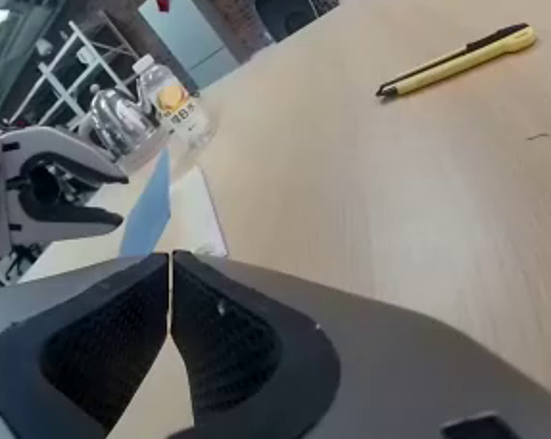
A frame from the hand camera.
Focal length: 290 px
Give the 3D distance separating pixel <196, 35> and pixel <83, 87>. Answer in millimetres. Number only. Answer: 1779
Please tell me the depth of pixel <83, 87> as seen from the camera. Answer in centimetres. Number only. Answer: 277.1
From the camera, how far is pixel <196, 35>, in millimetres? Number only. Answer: 2221
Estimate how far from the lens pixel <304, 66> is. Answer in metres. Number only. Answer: 0.518
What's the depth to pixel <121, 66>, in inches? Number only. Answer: 108.9
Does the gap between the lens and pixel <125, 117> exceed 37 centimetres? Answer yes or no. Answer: Yes
